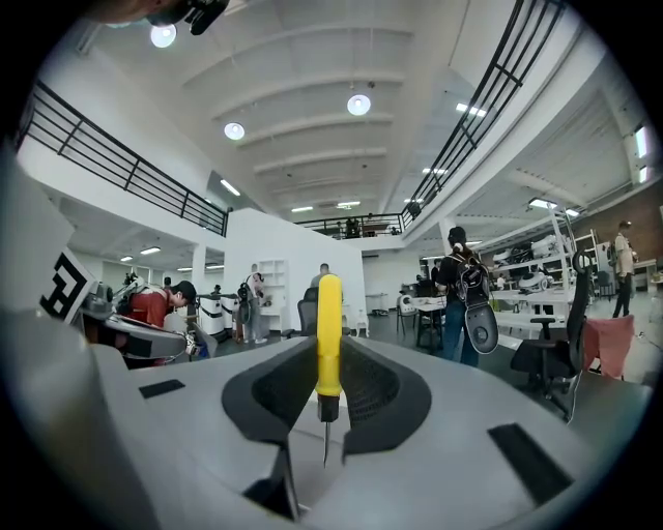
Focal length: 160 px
Prompt: What's the camera's distance to the spot at pixel (x=395, y=329)? Use a full sentence.
Response: The camera sees the spot at pixel (x=395, y=329) at a depth of 3.26 m.

Prompt: What is the depth value of the spot at pixel (x=330, y=120)? Use a full sentence.
Response: The spot at pixel (x=330, y=120) has a depth from the camera of 3.73 m.

Prompt: How far off is the spot at pixel (x=253, y=224) from whoever took this picture? Use a full sentence.
Response: From the viewpoint of this photo, the spot at pixel (x=253, y=224) is 4.05 m away.

Prompt: Hey, which is nearer the camera, the spot at pixel (x=454, y=193) or the spot at pixel (x=212, y=165)? Use a full sentence.
Response: Checking the spot at pixel (x=454, y=193) against the spot at pixel (x=212, y=165), the one with less depth is the spot at pixel (x=454, y=193).

Prompt: Which one is deeper in the image, the spot at pixel (x=201, y=319) or the spot at pixel (x=463, y=205)? Use a full sentence.
Response: Looking at the spot at pixel (x=463, y=205) and the spot at pixel (x=201, y=319), the one further back is the spot at pixel (x=201, y=319).

